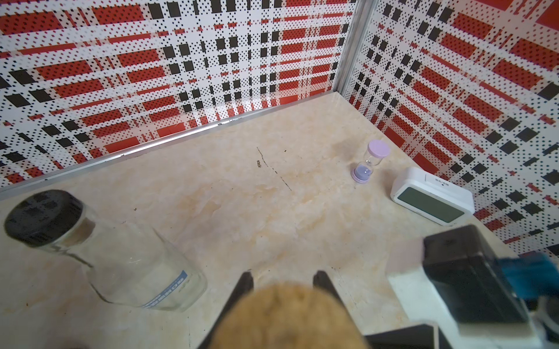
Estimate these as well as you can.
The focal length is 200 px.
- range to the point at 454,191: 38.9 centimetres
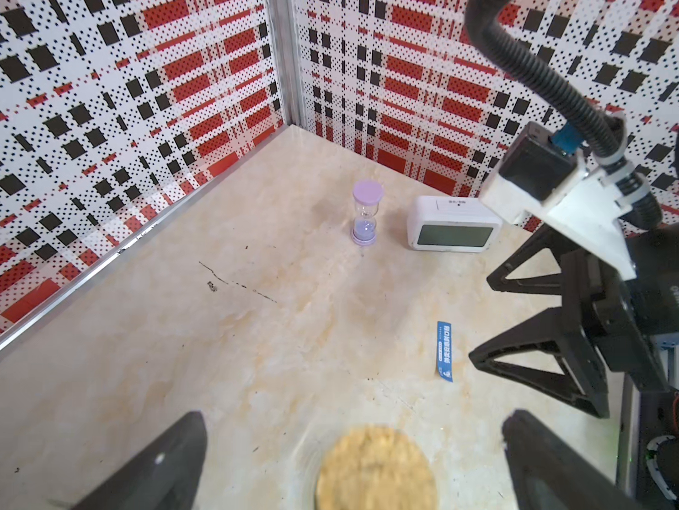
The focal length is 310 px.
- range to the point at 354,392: 39.1 centimetres
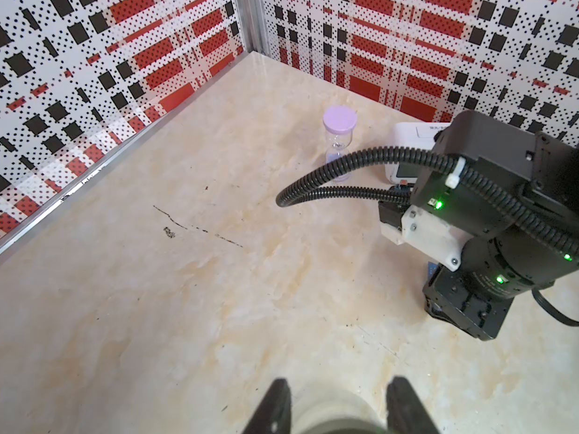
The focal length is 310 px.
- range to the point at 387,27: 50.9 centimetres
